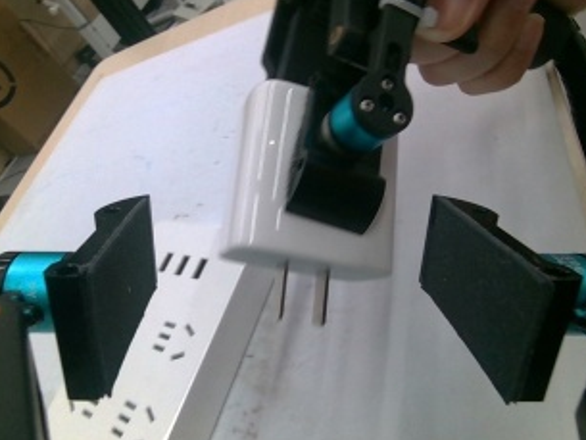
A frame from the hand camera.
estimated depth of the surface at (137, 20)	129.4 centimetres
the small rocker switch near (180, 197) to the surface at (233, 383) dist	No small rocker switch visible
